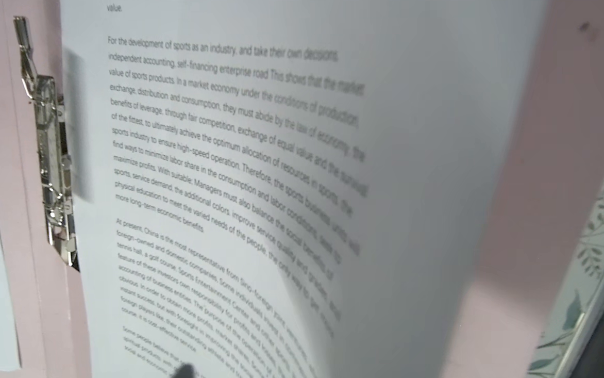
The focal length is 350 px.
Q: When you look at this picture and think about how far things are from the camera, which would you say is nearer, the surface at 214,367 or the surface at 61,308?
A) the surface at 61,308 B) the surface at 214,367
A: B
Q: Compute the depth of the surface at 259,93 in camera coordinates.
A) 9.7 inches B) 2.4 inches C) 4.8 inches D) 19.4 inches
A: C
Q: Which is farther from the spot the photo was taken from, the surface at 215,65 or the surface at 143,282?
A) the surface at 143,282 B) the surface at 215,65
A: A
Q: Next, the distance between the surface at 259,93 and the surface at 61,308.
A) 7.9 inches B) 50.4 inches C) 14.7 inches D) 27.2 inches
A: A
Q: How much distance separates the camera from the surface at 35,342?
A) 19.4 inches B) 28.8 inches C) 8.8 inches D) 13.1 inches
A: C
